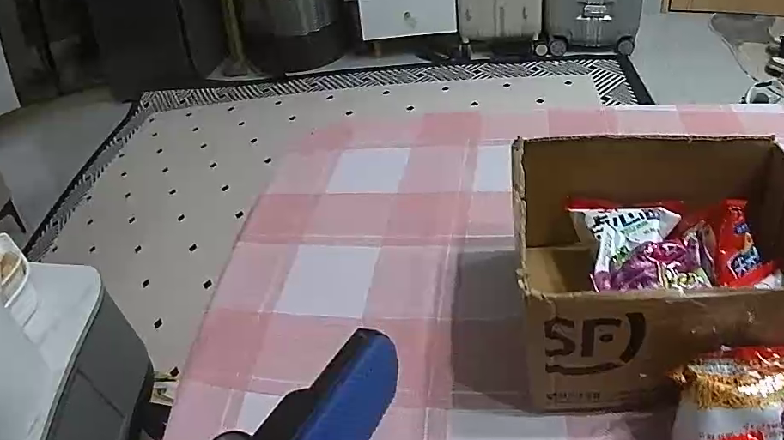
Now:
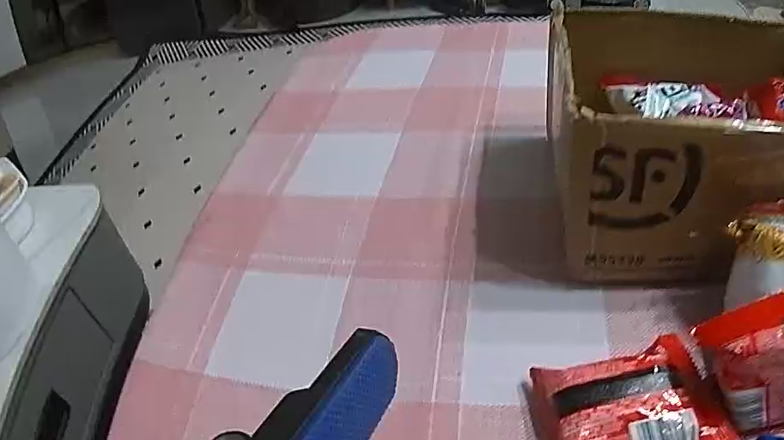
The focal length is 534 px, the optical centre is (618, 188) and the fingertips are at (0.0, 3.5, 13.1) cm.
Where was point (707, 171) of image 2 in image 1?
[651, 330]
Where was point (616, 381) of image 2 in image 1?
out of view
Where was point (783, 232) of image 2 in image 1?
[723, 380]
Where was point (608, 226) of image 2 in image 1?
[564, 372]
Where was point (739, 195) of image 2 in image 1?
[684, 345]
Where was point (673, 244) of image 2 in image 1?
[626, 381]
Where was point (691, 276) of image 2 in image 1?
[646, 402]
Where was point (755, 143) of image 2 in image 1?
[696, 307]
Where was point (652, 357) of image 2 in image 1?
out of view
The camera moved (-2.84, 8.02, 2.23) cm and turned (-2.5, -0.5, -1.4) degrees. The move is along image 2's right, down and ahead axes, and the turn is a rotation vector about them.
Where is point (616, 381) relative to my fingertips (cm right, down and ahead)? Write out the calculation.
Same point in image 1: out of view, so can't triangulate
Estimated depth ≈ 25.8 cm
Right of the camera ≈ -0.1 cm
Down from the camera ≈ 9.8 cm
Offset = (right, down, depth) - fingertips = (-0.1, 9.8, 25.8) - (0.0, 3.5, 13.1) = (-0.1, 6.3, 12.7) cm
Between the fingers? no
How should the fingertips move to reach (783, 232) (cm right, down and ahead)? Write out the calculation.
Same point in image 1: (723, 380)
Lens distortion: too large to triangulate
Estimated depth ≈ 28.7 cm
Right of the camera ≈ 9.2 cm
Down from the camera ≈ 2.5 cm
Offset = (right, down, depth) - fingertips = (9.2, 2.5, 28.7) - (0.0, 3.5, 13.1) = (9.2, -1.0, 15.6) cm
Between the fingers? no
